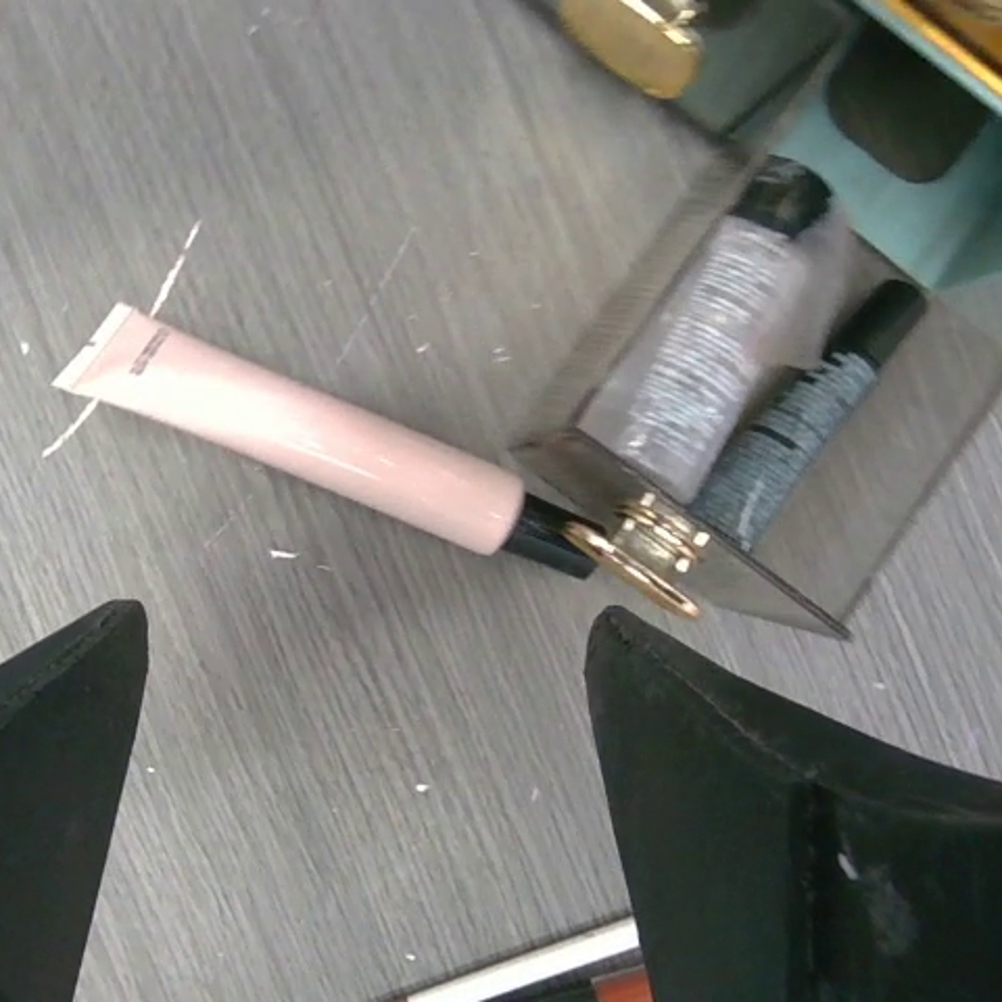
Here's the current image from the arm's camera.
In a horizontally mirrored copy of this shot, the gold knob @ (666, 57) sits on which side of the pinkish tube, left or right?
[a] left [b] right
a
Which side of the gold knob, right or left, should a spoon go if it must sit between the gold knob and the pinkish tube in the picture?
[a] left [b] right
a
